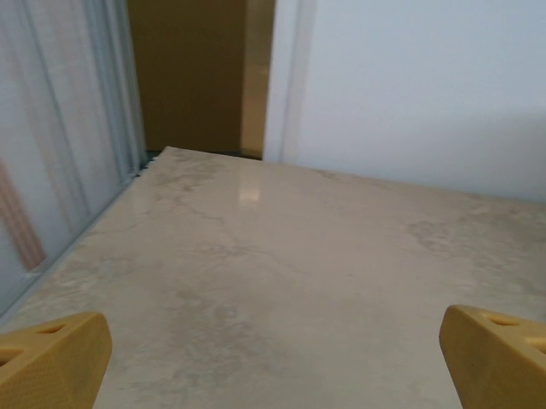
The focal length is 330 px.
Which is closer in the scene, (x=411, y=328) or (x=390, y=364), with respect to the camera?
(x=390, y=364)

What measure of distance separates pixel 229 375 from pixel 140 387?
0.08 metres

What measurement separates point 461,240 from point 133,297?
46.7cm

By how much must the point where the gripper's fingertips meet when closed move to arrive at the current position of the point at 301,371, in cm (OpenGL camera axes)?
(3.0, -13.0, -22.6)

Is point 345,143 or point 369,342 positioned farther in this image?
point 345,143

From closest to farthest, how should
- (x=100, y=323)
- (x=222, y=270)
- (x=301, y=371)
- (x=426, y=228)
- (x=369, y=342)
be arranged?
(x=100, y=323) → (x=301, y=371) → (x=369, y=342) → (x=222, y=270) → (x=426, y=228)

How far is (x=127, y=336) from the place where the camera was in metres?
0.33

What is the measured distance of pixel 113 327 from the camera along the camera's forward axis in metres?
0.34

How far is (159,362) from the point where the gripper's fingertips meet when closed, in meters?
0.27

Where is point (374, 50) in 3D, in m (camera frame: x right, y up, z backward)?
(0.170, 0.247, -0.537)

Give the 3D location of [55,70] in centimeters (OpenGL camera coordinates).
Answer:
(-28.0, 17.3, -43.0)

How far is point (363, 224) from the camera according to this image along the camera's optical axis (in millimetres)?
515

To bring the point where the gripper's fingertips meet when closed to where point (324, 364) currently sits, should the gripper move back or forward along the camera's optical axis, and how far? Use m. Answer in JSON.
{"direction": "forward", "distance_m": 0.234}

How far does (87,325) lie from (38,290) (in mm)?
360

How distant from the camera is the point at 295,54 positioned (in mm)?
559

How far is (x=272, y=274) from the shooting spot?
41.7 cm

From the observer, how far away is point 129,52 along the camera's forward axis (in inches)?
21.09

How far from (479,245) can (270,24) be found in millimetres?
476

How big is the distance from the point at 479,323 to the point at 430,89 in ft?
1.87

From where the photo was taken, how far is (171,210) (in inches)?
19.82

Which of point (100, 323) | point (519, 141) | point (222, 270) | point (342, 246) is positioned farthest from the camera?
point (519, 141)

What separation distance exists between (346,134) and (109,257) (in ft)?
1.48

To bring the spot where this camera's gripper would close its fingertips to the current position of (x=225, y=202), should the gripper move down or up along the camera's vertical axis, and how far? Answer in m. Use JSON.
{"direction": "up", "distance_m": 0.034}

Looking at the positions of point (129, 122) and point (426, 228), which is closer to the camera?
point (426, 228)

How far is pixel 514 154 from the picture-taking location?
58.8 cm

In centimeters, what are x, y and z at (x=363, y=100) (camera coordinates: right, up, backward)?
(16.6, 18.1, -58.5)

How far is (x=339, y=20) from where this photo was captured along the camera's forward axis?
52.1 cm
